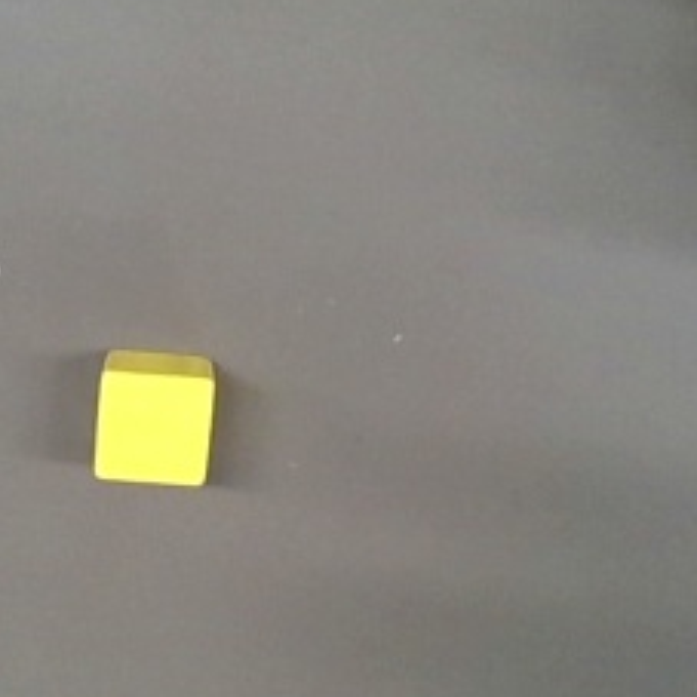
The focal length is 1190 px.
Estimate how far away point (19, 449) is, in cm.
57.1
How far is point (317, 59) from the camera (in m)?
0.540
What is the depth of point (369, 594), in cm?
58.4
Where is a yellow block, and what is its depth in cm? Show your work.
Pixel: (158, 397)
Edge pixels: (100, 414), (210, 421)
Size in the image = √((210 − 100)² + (421 − 414)²) = 110 px
Physical size ≈ 4.8 cm
Depth = focal length × physical size / size in the image = 1190 × 4.8 / 110 = 51.9 cm
